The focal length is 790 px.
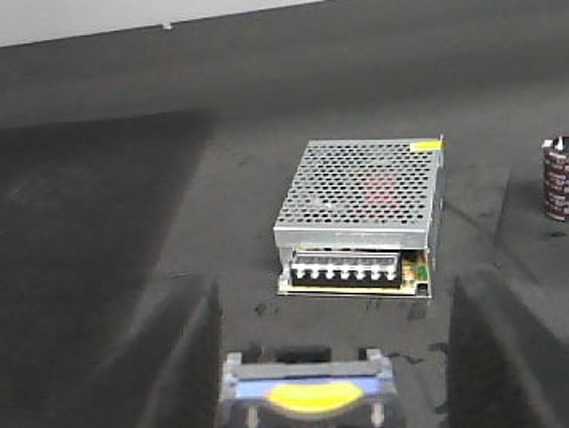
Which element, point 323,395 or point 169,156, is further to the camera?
point 169,156

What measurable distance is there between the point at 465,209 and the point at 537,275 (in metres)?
0.081

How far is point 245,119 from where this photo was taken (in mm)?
707

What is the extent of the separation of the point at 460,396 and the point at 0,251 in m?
0.539

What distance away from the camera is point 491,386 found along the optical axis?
0.320ft

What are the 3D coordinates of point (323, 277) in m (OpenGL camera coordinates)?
(0.024, -0.038, -0.490)

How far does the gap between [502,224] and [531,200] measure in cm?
3.4

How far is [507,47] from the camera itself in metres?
0.743

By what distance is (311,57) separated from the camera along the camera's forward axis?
0.796m

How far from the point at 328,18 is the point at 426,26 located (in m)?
0.121

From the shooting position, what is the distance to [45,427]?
8.2 centimetres

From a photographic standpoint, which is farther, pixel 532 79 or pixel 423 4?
pixel 423 4

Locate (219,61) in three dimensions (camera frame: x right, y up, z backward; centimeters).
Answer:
(-6.8, 15.8, -82.4)

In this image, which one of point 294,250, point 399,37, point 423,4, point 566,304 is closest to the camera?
point 566,304

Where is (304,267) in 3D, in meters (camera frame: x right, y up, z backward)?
(0.012, -0.033, -0.492)

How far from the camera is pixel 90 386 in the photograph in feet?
0.293

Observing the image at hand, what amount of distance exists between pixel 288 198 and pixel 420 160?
0.094m

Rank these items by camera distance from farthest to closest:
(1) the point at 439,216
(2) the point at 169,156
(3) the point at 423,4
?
(3) the point at 423,4 > (2) the point at 169,156 > (1) the point at 439,216

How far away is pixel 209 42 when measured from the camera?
87.1cm

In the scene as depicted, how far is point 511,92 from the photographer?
2.203 feet

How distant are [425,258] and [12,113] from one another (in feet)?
1.603

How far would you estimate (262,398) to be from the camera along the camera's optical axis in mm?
122

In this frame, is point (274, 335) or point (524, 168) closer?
point (274, 335)
